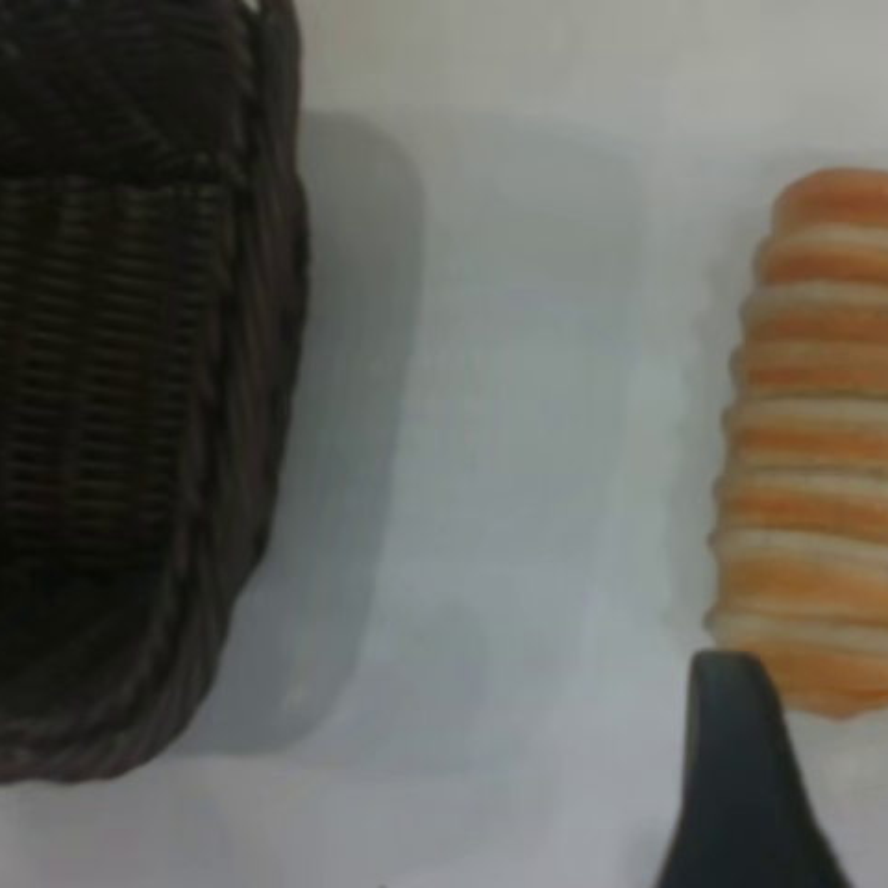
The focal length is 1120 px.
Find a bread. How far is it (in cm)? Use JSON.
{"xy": [853, 435], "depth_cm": 27.9}
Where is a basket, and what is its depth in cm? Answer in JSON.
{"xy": [98, 370], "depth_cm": 35.6}
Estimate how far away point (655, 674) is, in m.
0.31
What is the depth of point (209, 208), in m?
0.36
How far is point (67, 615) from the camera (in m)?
0.31
